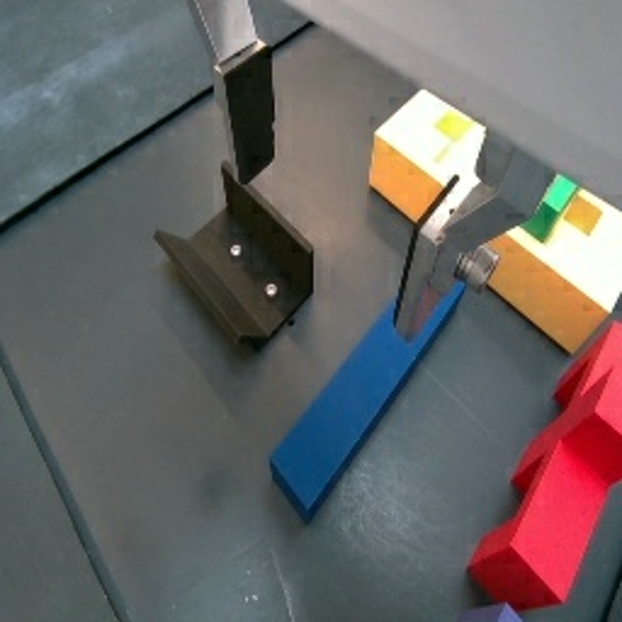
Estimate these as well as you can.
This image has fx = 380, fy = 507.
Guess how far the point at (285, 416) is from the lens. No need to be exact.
Roughly 30 cm.

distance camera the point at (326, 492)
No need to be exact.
Roughly 26 cm.

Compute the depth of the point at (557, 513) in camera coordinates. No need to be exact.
Roughly 21 cm.

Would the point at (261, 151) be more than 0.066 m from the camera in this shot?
Yep.

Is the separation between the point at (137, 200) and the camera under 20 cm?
Nope.

